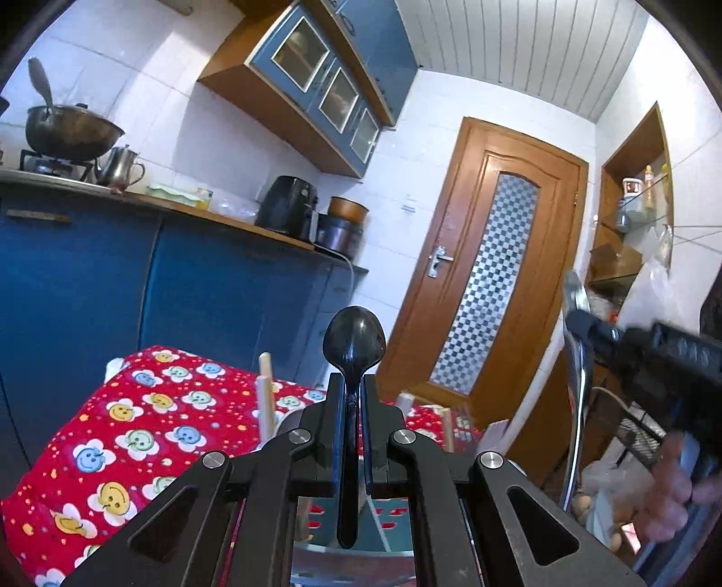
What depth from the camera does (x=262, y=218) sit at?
1151 mm

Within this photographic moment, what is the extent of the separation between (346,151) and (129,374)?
4.653 feet

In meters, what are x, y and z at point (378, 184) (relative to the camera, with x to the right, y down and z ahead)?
(0.143, -0.759, 1.569)

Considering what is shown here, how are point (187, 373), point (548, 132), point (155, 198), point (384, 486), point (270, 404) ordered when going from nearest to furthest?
point (384, 486), point (270, 404), point (187, 373), point (155, 198), point (548, 132)

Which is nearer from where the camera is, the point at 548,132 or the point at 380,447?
the point at 380,447

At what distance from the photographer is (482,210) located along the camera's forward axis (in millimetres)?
1360

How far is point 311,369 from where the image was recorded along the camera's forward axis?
1.482 m

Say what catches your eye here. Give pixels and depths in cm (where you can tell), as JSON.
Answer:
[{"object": "black plastic spoon", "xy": [354, 356], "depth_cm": 12.5}, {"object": "utensil holder", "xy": [374, 528]}, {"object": "red smiley-flower cloth", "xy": [135, 433], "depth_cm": 17.5}]

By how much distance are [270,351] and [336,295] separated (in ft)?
1.630

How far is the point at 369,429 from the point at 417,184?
5.385 ft

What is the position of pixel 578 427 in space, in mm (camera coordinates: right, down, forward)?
(132, 70, 114)

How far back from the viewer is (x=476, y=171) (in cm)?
135.4

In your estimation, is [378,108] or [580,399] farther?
[378,108]

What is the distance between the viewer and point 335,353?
0.129 meters

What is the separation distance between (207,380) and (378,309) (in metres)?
1.315

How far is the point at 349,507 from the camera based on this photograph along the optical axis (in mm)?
79

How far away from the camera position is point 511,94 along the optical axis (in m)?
1.236

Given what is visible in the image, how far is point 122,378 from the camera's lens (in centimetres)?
23.1
